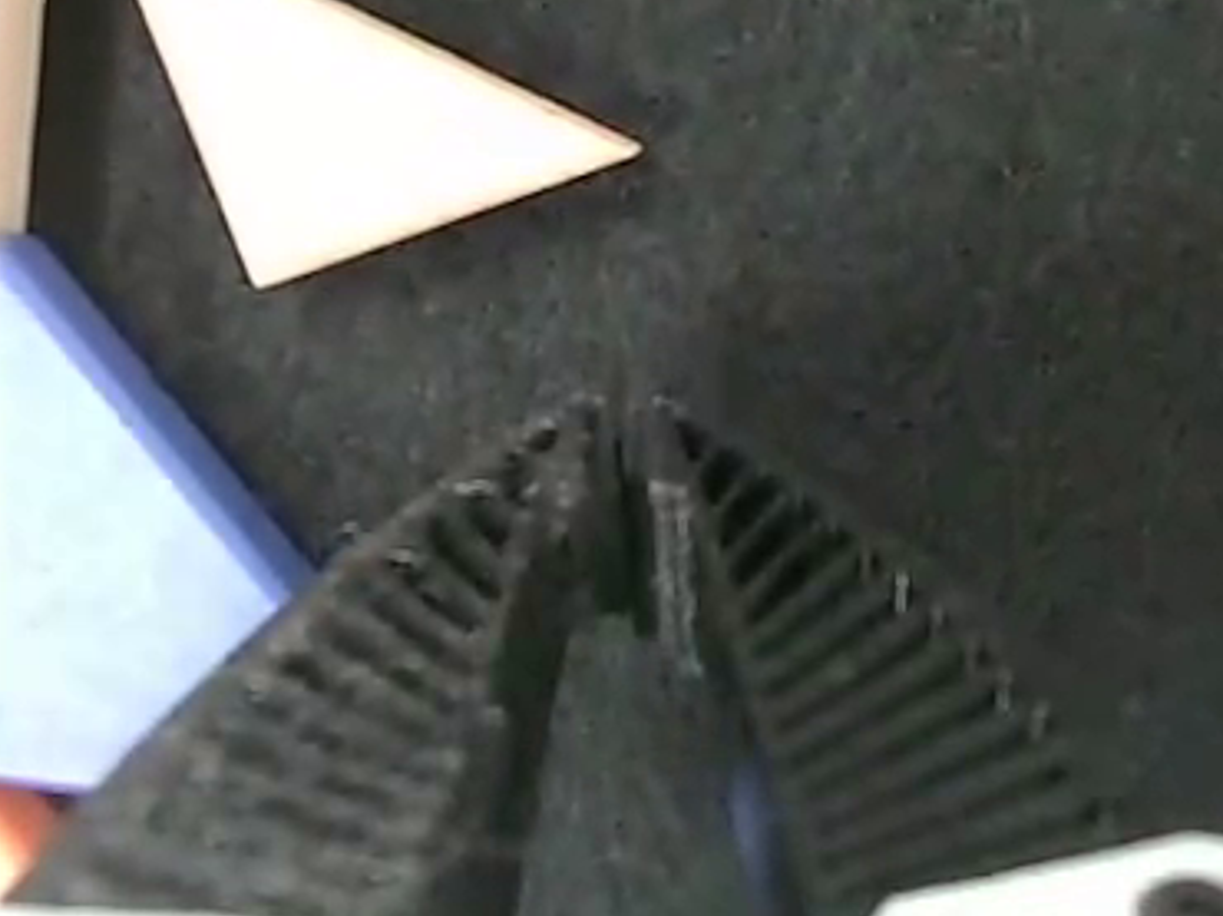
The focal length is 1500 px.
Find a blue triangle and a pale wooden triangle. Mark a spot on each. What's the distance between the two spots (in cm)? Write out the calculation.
Blue triangle: pixel (90, 537), depth ≈ 13.2 cm
Pale wooden triangle: pixel (345, 124), depth ≈ 13.0 cm
Gap in the image plane ≈ 4.2 cm
Depth gap = 13.2 - 13.0 = 0.2 cm
Distance = sqrt(gap in the image plane^2 + depth gap^2) = sqrt(4.2^2 + 0.2^2) = 4.2 cm
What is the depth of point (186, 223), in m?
0.14
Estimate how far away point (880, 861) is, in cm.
8.4
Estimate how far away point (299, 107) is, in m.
0.13
